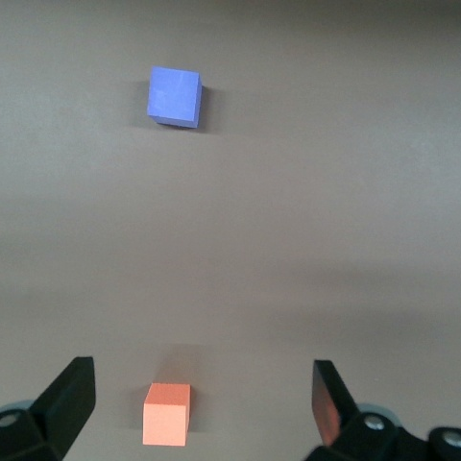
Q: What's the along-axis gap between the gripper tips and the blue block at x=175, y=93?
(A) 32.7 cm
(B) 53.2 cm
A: (A) 32.7 cm
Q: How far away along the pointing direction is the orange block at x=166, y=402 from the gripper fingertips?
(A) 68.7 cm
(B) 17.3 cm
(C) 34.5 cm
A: (C) 34.5 cm
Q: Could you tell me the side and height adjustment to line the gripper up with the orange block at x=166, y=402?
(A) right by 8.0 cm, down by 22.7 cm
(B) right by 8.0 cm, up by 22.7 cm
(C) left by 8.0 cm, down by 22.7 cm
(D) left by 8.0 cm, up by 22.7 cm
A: (C) left by 8.0 cm, down by 22.7 cm
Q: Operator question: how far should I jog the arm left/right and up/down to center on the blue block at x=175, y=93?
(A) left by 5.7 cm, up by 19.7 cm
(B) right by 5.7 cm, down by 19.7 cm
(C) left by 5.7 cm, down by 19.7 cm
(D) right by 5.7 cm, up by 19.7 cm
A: (A) left by 5.7 cm, up by 19.7 cm
